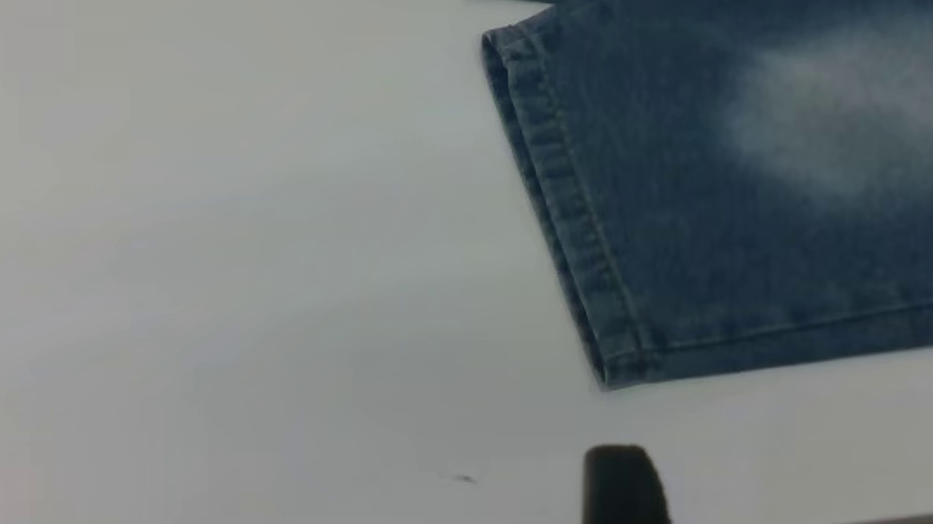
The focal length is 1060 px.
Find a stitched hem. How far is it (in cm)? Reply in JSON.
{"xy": [619, 354], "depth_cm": 39.0}
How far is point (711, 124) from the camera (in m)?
0.446
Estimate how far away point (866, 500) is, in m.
0.360
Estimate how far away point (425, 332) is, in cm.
39.9
